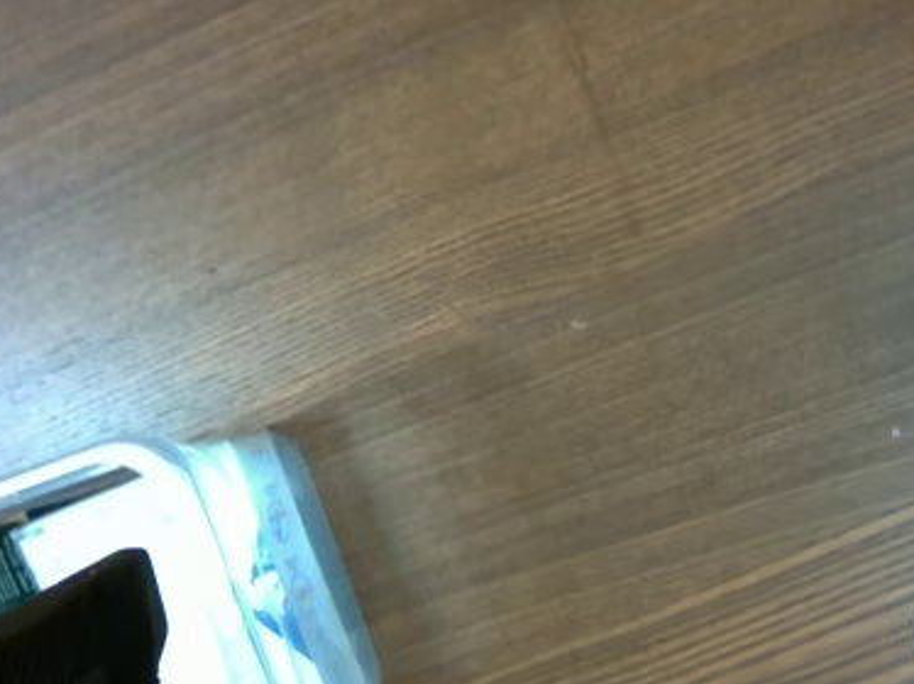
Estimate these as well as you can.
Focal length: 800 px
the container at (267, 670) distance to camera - 25 cm
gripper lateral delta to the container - Left 9 cm
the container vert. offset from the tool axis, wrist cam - Down 14 cm
